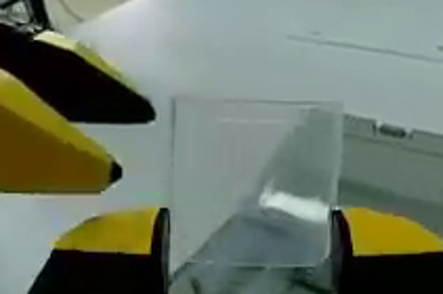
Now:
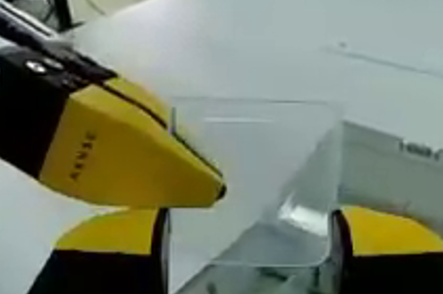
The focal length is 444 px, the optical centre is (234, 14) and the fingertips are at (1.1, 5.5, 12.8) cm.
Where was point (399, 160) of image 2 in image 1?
[373, 143]
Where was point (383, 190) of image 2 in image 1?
[358, 173]
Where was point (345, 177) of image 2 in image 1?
[321, 163]
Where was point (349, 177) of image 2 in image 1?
[324, 162]
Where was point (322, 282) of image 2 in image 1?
[316, 277]
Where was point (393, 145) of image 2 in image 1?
[366, 128]
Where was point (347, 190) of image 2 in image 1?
[322, 174]
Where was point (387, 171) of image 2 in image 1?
[361, 154]
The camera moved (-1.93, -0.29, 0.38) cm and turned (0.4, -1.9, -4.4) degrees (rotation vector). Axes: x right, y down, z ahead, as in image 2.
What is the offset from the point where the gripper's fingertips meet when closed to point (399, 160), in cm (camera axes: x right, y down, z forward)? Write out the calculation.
Match in image 1: (373, 143)
Lens distortion: too large to triangulate
Depth ≈ 33.1 cm
Right of the camera ≈ 13.5 cm
Down from the camera ≈ 11.9 cm
From the fingertips = (right, down, depth) − fingertips = (13.5, 11.9, 33.1) − (1.1, 5.5, 12.8) = (12.4, 6.4, 20.3) cm
Would the fingertips close on that exact spot? no
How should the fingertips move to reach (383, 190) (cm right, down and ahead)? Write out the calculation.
Match in image 1: (358, 173)
Lens distortion: too large to triangulate
Depth ≈ 31.7 cm
Right of the camera ≈ 11.7 cm
Down from the camera ≈ 13.9 cm
From the fingertips = (right, down, depth) − fingertips = (11.7, 13.9, 31.7) − (1.1, 5.5, 12.8) = (10.6, 8.4, 18.9) cm
Would the fingertips close on that exact spot? no
